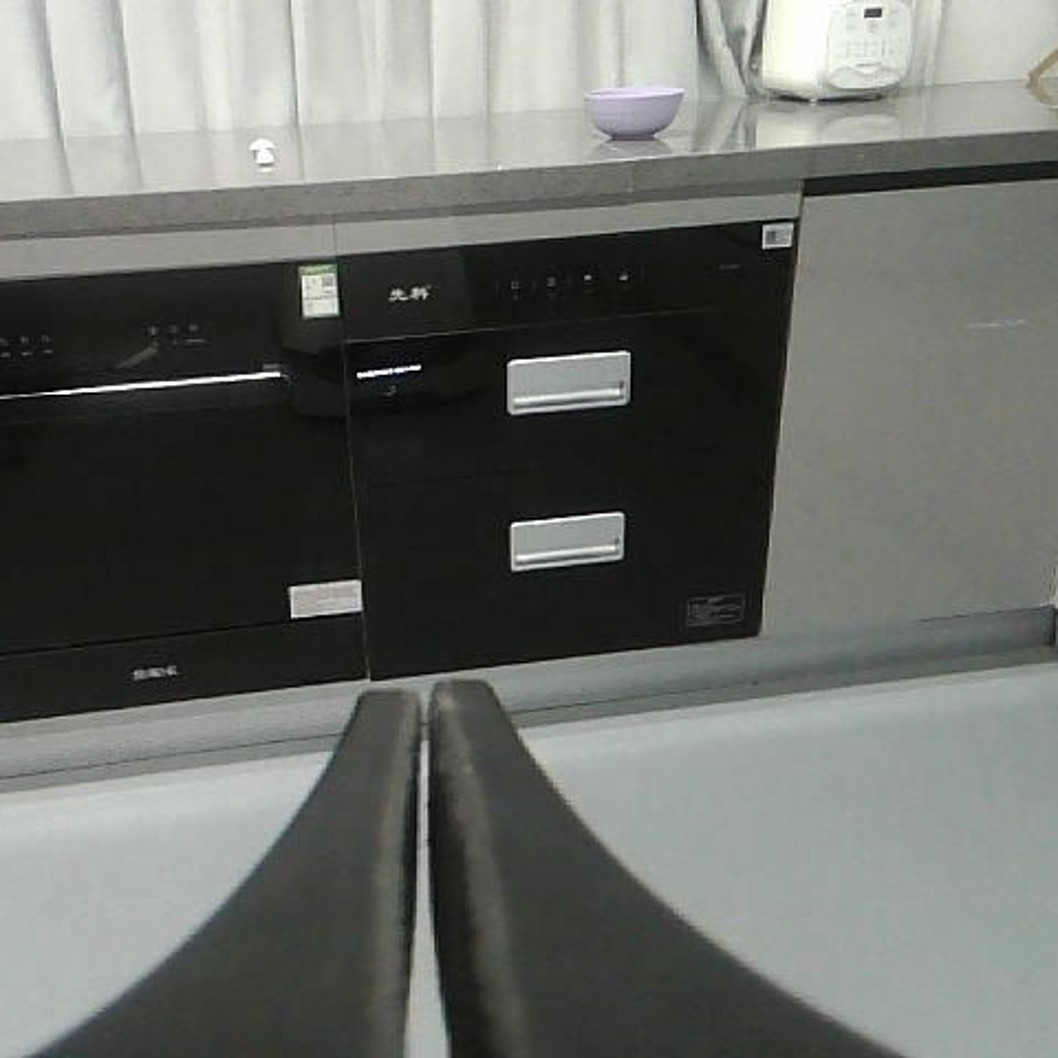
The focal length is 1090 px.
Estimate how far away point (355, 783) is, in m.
0.095
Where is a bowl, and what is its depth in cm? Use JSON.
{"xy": [633, 111], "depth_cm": 142.4}
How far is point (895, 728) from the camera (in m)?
1.597
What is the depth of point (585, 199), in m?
1.332
